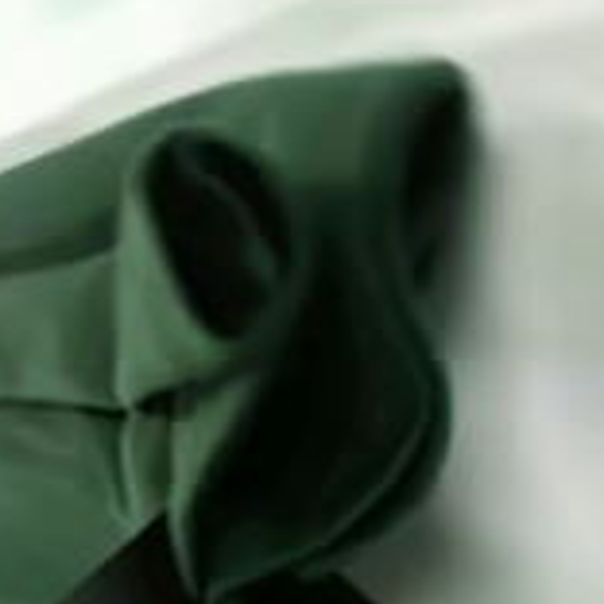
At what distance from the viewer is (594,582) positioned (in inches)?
6.98

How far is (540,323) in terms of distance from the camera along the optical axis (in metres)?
0.169

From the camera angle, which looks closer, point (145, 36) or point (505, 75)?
point (505, 75)

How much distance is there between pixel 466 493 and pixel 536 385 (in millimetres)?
31

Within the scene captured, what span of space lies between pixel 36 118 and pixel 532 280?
0.166m

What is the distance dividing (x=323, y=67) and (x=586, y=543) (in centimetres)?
10.8

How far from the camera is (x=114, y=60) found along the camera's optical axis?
23.4 cm

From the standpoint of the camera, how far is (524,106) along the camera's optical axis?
16.1 centimetres

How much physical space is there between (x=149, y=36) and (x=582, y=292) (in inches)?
4.87

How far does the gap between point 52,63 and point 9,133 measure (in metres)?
0.036

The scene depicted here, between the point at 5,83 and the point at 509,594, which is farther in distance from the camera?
the point at 5,83

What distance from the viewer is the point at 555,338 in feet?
0.552

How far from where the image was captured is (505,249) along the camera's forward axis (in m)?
0.167

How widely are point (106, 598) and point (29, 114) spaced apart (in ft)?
0.587

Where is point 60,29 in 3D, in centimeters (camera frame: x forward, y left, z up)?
(24.6, 6.7, 7.6)

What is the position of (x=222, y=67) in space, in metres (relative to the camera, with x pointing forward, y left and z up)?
(0.208, 0.019, 0.054)

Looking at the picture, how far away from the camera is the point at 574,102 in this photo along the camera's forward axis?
0.508 feet

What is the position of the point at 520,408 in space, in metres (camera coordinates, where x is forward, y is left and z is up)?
(0.177, -0.042, -0.021)

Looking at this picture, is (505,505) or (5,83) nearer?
(505,505)

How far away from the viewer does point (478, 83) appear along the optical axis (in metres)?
0.165

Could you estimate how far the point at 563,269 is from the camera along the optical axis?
163 millimetres
